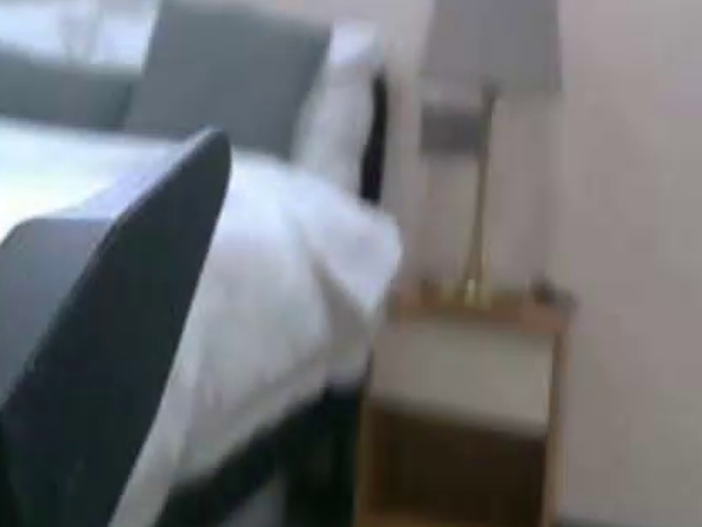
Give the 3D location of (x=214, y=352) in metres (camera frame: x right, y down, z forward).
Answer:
(-0.170, 0.083, 1.135)

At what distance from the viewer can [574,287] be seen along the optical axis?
195.7 centimetres

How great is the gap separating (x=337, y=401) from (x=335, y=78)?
0.546 metres

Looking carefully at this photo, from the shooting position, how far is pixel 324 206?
1.520 m

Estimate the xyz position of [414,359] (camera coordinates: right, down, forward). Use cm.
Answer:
(13.7, 14.5, 172.9)

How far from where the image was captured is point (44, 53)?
78.36 inches

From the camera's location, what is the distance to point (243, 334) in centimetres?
121.8

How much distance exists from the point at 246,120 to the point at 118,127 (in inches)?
11.08

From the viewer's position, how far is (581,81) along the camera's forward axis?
6.314ft

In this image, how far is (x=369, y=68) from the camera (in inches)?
78.16

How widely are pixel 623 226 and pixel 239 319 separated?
1.071 m

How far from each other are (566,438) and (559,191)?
446mm

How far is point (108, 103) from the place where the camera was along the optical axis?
1.857 m

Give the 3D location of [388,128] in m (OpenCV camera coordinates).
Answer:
(0.097, -0.255, 2.079)

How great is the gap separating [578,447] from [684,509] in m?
0.269

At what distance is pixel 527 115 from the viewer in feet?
6.440

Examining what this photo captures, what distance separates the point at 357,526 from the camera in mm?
1819

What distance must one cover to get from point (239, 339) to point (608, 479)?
3.631ft
